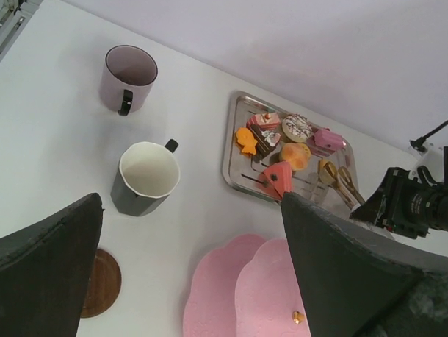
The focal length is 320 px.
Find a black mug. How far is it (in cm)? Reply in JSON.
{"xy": [147, 179], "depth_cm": 49.5}
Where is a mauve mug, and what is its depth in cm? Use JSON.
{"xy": [130, 68], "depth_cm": 58.1}
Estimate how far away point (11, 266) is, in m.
0.076
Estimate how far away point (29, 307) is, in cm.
8.3
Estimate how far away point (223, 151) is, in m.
0.636
